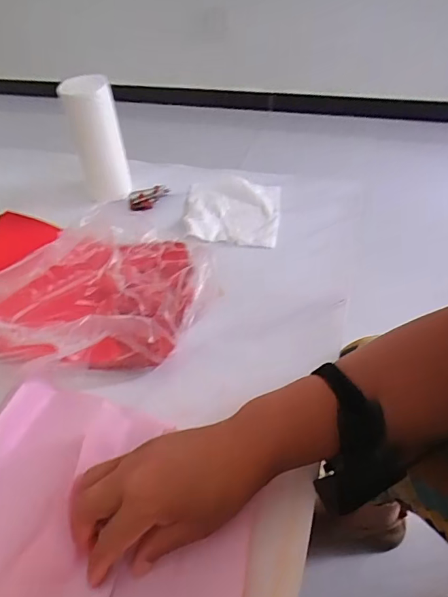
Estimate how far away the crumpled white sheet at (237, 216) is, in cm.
60.6
